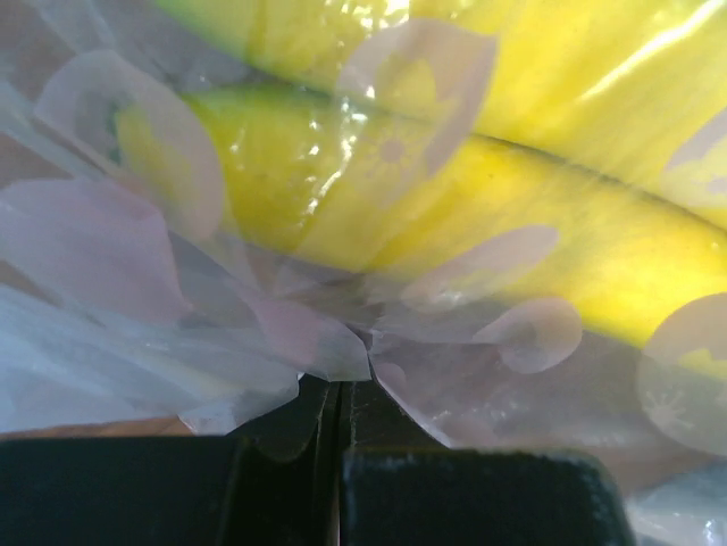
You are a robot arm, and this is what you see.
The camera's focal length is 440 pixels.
The camera sees the spot at pixel (360, 391) at a depth of 102 mm.
Seen from the camera, the spot at pixel (284, 163) lies at a depth of 103 mm.
The Euclidean distance from the spot at pixel (145, 518) to the spot at pixel (310, 167) measures 85 mm.
Between the spot at pixel (224, 523) and the spot at pixel (310, 167), the one lying at greater depth is the spot at pixel (310, 167).
